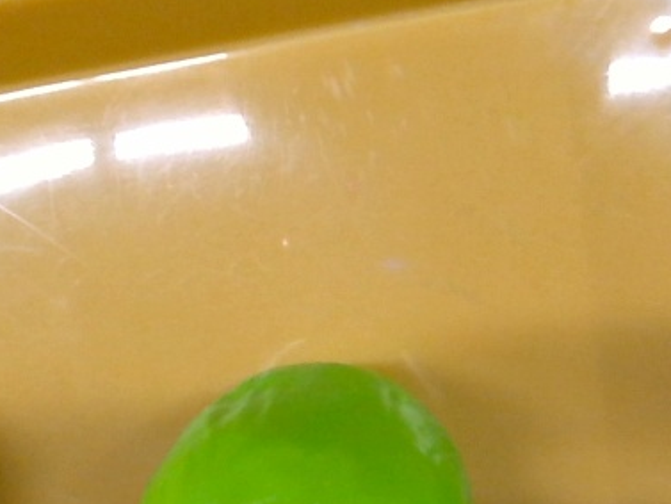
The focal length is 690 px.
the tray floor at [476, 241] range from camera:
18.1 centimetres.
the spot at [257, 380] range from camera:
14.7 centimetres.
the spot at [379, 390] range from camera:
14.2 centimetres.
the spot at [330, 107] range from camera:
18.3 centimetres.
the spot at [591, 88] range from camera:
17.8 centimetres.
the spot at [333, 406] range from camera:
13.4 centimetres.
